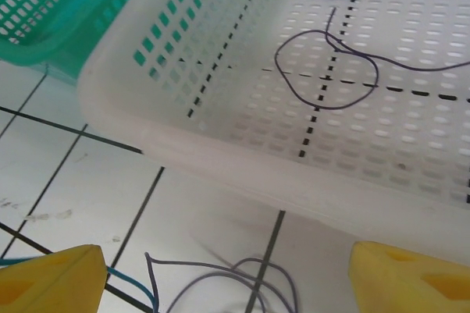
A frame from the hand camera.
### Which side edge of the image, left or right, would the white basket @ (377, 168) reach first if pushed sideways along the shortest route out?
Right

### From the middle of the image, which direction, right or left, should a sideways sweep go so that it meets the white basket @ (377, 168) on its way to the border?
Right

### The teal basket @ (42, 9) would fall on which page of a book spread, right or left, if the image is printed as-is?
Left

